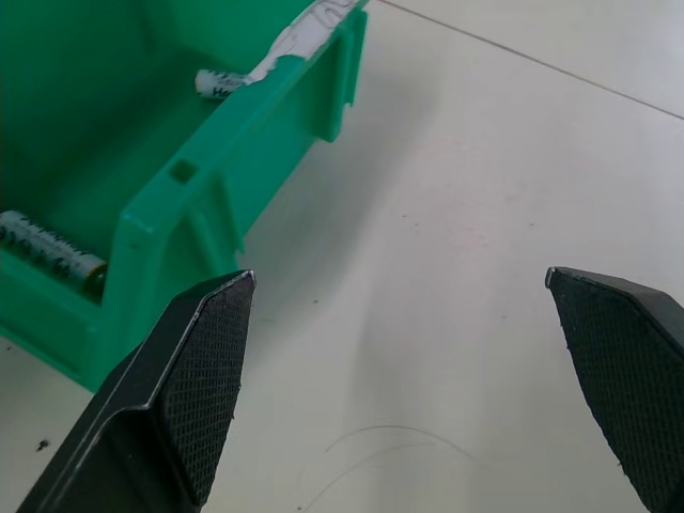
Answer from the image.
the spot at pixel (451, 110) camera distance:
0.248 metres
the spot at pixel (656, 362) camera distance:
0.066 metres
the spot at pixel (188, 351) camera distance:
0.065 metres
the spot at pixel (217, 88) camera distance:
0.204 metres
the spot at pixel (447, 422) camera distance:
0.164 metres
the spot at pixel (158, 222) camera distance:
0.100 metres
